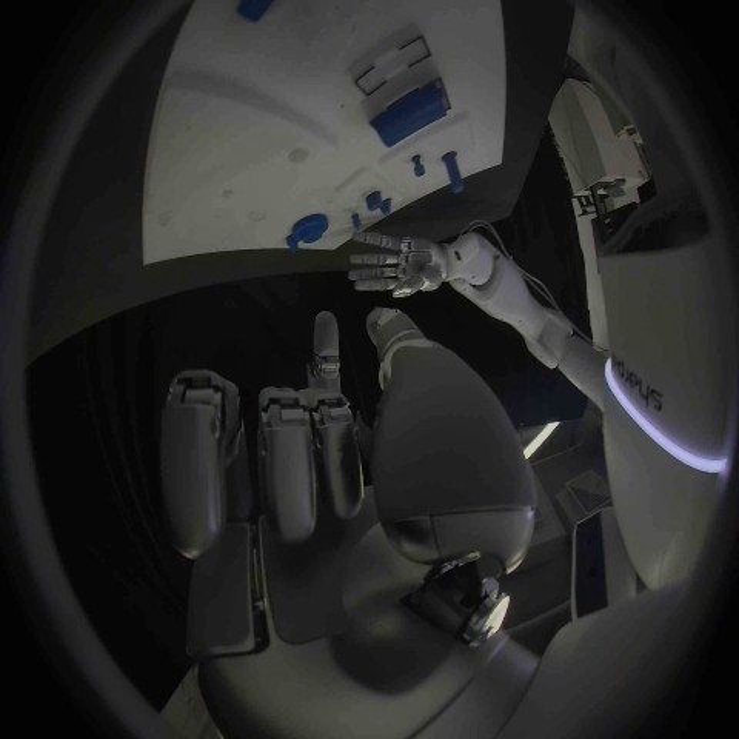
Estimate how far from the lens the surface at (x=342, y=160) is. [cm] A rough figure will do. Digits only.
19
When you look at this picture and think about how far things are from the camera, which would you say is nearer, the surface at (x=210, y=279) or the surface at (x=456, y=154)?
surface at (x=456, y=154)
Please report the distance between the lens and the surface at (x=305, y=174). [cm] A rough figure will do. Digits only.
19
Estimate the distance that separates the surface at (x=456, y=154) and the surface at (x=271, y=147). [cm] A rough figure will do. Digits only.
23
please estimate depth for the surface at (x=481, y=185)
[cm] A rough figure will do. Digits only.
31
The surface at (x=341, y=199) is how far from the camera in cm? A rough figure will do. Digits only.
27
Would you say the surface at (x=271, y=147) lies more than 9 centimetres from where the camera is?
yes
Between the surface at (x=305, y=174) and the surface at (x=210, y=279), what's the distance in cm? A rough figure will do. Digits only.
28
